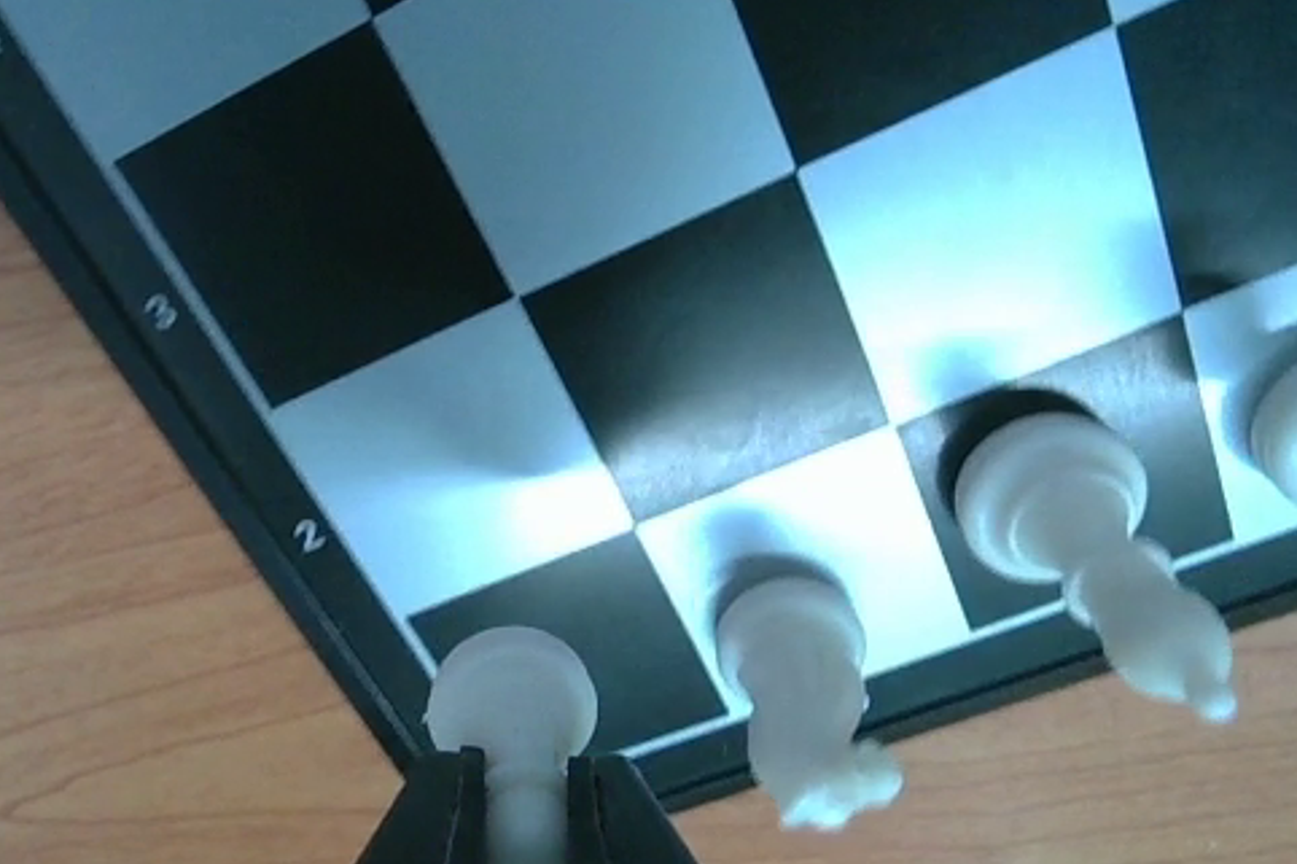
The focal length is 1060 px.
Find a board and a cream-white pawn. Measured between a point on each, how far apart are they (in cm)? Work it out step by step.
Board: pixel (571, 192), depth ≈ 10.8 cm
Cream-white pawn: pixel (1050, 493), depth ≈ 10.9 cm
Offset across the image ≈ 5.9 cm
Depth offset = 10.9 - 10.8 = 0.1 cm
Total distance = √(offset across the image² + depth offset²) = √(5.9² + 0.1²) = 5.9 cm
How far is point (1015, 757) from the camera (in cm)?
15.9
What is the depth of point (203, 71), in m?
0.104
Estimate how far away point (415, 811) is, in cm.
7.8
